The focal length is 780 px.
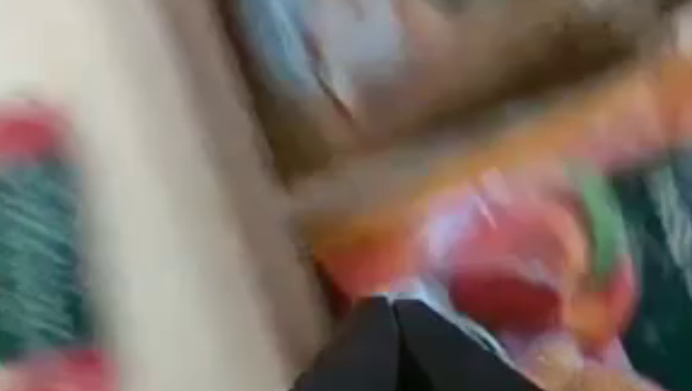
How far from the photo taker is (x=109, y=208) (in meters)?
0.167

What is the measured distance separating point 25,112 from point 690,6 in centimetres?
14.9

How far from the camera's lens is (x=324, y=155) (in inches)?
6.60

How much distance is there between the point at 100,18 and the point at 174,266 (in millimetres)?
58

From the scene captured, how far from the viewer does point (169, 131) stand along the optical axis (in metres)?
0.170

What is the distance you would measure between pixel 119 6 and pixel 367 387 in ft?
0.411

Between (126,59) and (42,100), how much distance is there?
2.1 cm

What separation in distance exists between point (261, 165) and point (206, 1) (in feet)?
0.129

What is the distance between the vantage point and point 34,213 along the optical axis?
16.2cm

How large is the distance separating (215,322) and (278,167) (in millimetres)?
35

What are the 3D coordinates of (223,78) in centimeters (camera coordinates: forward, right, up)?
(17.1, -2.7, 2.6)

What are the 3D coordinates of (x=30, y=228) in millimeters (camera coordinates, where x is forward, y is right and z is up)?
(161, -66, -7)

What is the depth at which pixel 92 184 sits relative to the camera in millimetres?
167

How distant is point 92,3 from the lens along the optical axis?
173 mm

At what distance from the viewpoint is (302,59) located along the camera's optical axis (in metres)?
0.170

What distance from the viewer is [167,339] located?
0.163 metres

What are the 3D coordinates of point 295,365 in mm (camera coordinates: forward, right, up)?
(163, -11, -35)

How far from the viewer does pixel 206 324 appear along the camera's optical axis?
164 mm
